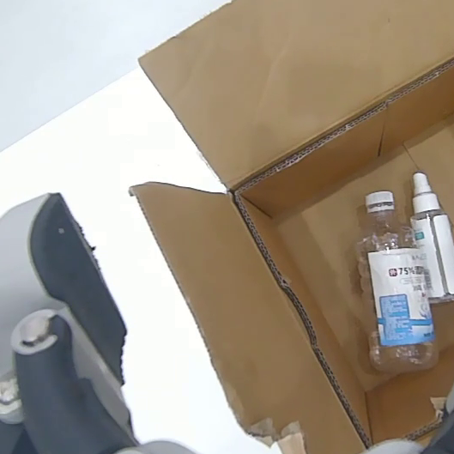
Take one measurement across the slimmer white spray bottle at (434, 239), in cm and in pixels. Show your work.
Physical size ≈ 13.9 cm
Endpoints: (419, 173), (449, 301)
Size in the image = √((449 − 419)² + (301 − 173)²) = 131 px
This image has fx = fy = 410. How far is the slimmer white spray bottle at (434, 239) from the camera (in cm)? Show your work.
Distance = focal length × physical size ÷ size in the image = 410 × 13.9 ÷ 131 = 43.5 cm
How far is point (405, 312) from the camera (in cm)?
39.4
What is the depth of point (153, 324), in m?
0.50
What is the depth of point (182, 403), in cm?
47.9
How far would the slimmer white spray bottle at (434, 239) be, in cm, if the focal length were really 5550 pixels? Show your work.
Distance = focal length × physical size ÷ size in the image = 5550 × 13.9 ÷ 131 = 588.9 cm
